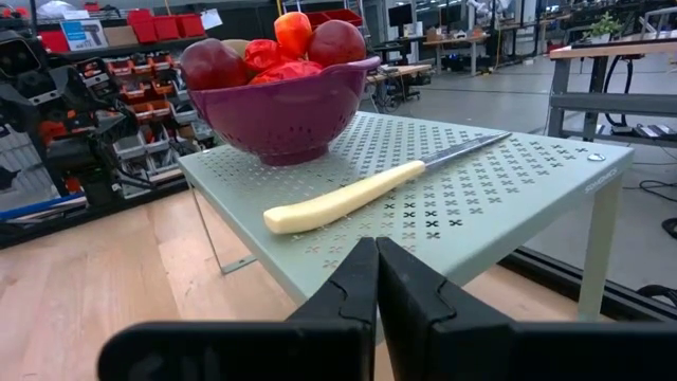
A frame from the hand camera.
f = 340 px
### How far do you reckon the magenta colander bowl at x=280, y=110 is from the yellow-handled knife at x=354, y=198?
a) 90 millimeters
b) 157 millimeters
a)

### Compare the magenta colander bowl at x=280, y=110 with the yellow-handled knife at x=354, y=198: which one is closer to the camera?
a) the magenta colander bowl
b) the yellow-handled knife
b)

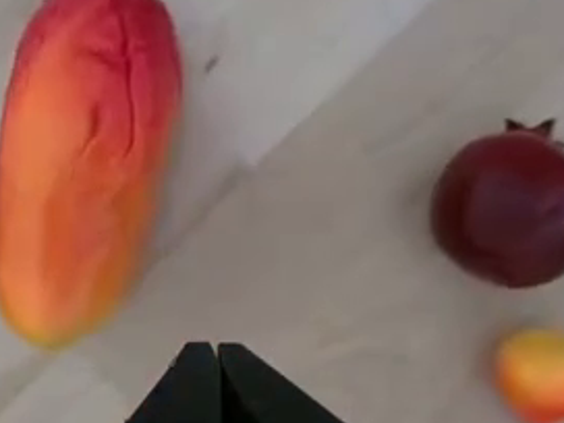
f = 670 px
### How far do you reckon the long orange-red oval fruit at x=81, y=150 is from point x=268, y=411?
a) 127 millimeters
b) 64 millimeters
a)

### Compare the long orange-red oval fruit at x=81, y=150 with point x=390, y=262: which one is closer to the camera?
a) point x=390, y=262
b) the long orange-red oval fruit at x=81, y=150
b)

